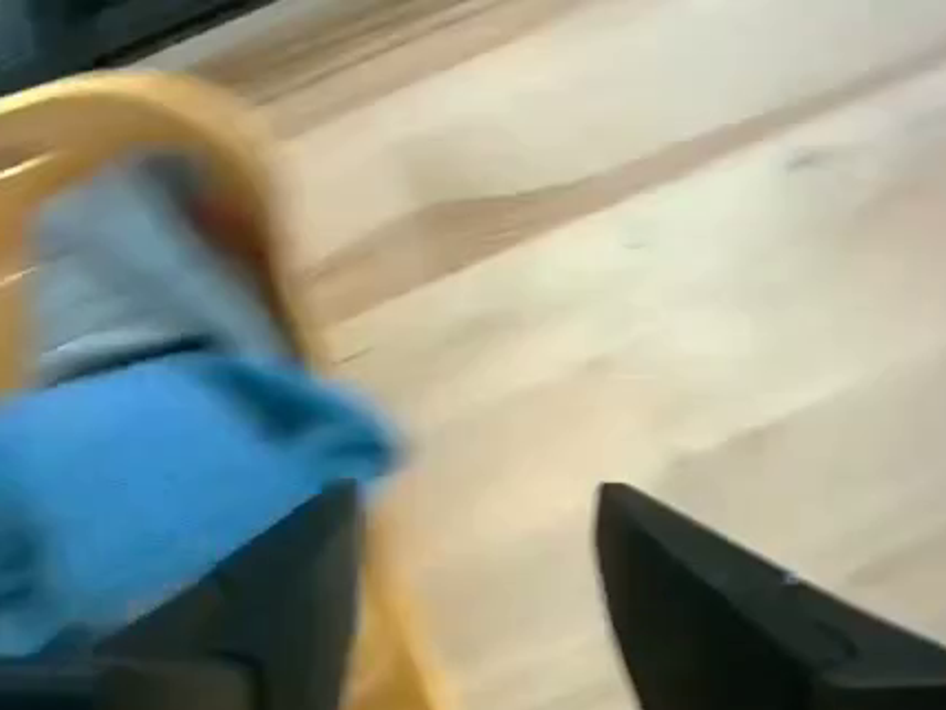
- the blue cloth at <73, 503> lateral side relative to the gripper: Left.
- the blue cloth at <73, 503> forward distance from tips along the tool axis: 4.8 centimeters.
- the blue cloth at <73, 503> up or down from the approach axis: Down.
